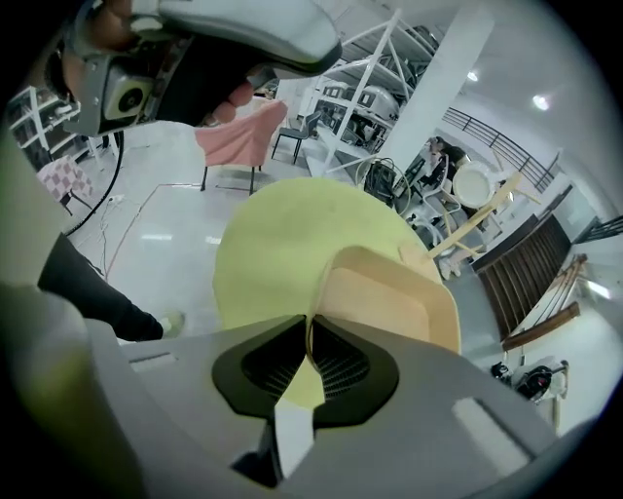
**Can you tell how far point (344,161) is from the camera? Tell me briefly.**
Depth: 2.02 m.

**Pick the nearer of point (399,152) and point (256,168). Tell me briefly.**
Closer: point (399,152)

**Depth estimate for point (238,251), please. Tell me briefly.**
Depth: 0.23 m.

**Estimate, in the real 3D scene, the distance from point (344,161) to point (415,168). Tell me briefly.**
1.02 m

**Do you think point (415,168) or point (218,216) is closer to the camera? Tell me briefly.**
Pretty sure it's point (218,216).

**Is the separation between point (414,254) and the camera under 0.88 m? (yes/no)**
Yes

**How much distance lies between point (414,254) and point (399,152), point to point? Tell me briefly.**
roughly 1.15 m

